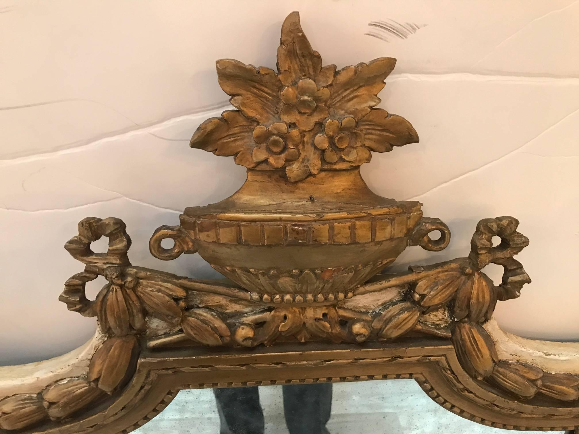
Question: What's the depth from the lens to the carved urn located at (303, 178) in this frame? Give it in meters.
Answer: 0.466 meters

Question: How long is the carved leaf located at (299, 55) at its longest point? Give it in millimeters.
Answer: 74 millimeters

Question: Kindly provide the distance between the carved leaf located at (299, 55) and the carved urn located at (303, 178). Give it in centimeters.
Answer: 12.3 centimeters

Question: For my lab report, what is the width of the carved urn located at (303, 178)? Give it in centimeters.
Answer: 29.4 centimeters

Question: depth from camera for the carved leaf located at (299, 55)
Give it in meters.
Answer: 0.451 meters

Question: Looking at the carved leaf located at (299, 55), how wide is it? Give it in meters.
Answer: 0.039 meters

